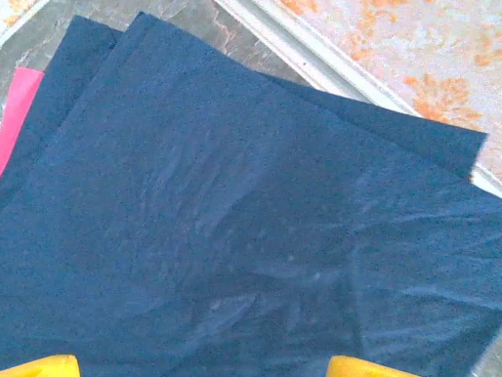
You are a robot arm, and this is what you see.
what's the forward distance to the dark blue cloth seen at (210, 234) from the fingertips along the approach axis 2.9 inches
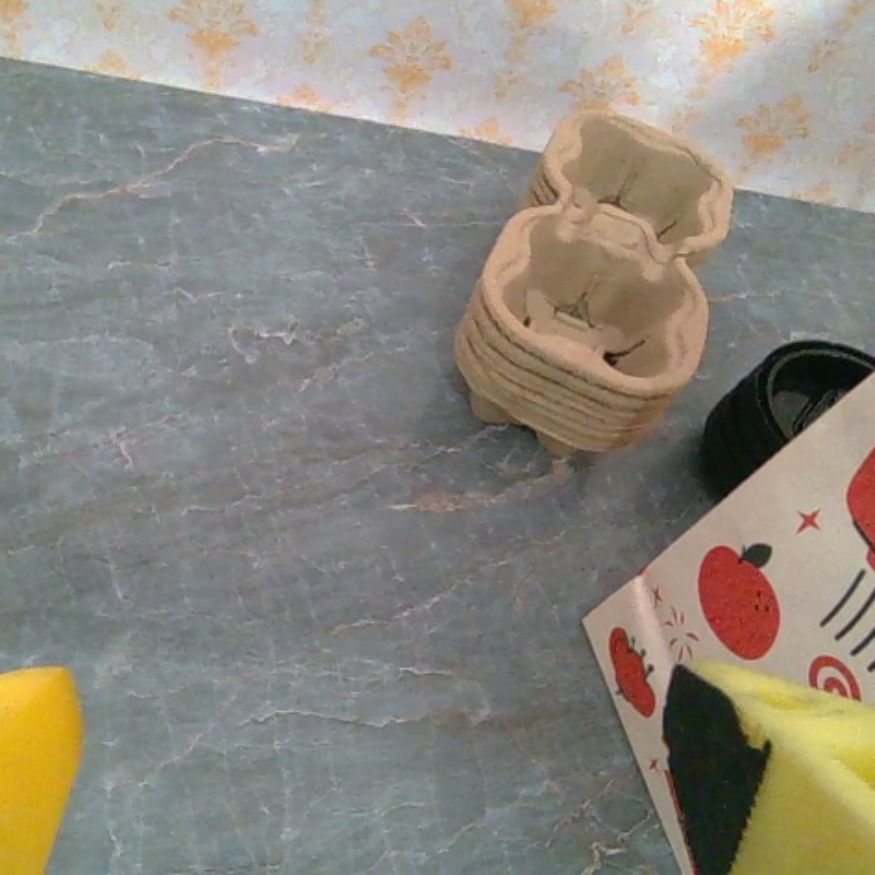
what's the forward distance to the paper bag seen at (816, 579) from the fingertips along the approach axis 3.9 inches
